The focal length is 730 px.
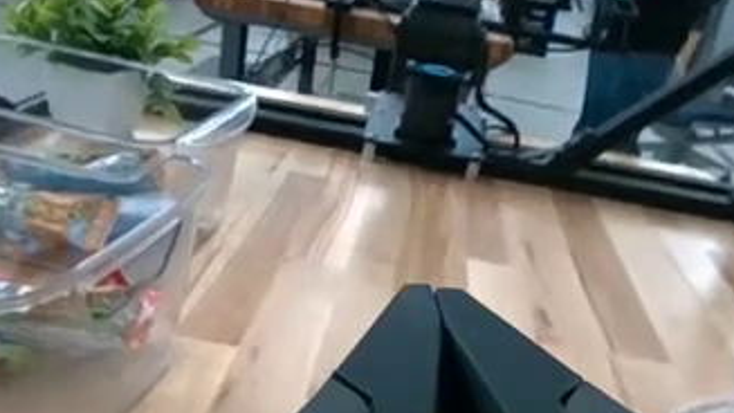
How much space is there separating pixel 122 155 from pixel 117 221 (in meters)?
0.042

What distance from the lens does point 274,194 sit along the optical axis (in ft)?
2.051

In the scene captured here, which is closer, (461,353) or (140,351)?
(461,353)

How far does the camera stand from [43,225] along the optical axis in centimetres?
44.2

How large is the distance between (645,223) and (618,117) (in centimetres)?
11.8

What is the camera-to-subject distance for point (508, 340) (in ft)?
0.276

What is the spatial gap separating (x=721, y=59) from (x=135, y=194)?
1.915ft

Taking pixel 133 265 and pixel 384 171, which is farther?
pixel 384 171

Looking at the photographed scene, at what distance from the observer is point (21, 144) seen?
49.4cm

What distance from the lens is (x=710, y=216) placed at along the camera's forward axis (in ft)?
2.478

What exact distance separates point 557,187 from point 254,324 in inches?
16.85

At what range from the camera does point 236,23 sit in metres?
1.859

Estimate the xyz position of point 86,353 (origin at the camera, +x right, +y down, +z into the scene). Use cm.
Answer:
(-13.5, 7.1, 35.1)

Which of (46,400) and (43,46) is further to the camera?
(43,46)

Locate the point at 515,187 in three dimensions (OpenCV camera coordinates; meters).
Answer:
(0.150, -0.019, 0.737)

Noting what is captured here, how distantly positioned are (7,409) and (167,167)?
0.488 feet

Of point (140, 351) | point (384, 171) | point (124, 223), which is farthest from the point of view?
point (384, 171)

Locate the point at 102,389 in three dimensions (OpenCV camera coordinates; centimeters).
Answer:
(-13.1, 9.0, 36.0)

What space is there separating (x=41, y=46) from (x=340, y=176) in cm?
28.2

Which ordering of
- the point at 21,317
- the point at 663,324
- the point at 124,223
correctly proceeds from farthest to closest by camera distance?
1. the point at 663,324
2. the point at 124,223
3. the point at 21,317

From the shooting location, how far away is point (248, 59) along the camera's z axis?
202.0 centimetres

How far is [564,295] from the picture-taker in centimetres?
53.3

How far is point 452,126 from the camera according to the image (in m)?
0.761
